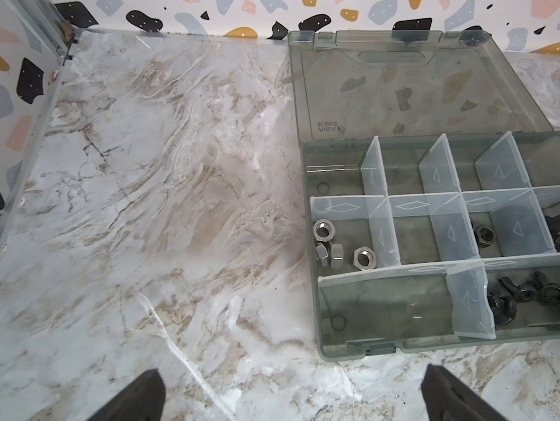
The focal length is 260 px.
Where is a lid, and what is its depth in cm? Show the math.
Location: (387, 83)
Edges: (294, 87), (517, 76)
Size in pixels = √((517 − 294)² + (87 − 76)²) = 223 px
Physical size ≈ 32.3 cm
Distance from the camera = focal length × physical size ÷ size in pixels = 260 × 32.3 ÷ 223 = 37.7 cm
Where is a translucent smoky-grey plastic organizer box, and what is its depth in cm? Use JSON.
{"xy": [432, 147], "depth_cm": 29.4}
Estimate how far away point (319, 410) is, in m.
0.244
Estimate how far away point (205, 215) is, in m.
0.299
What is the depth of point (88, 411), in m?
0.238
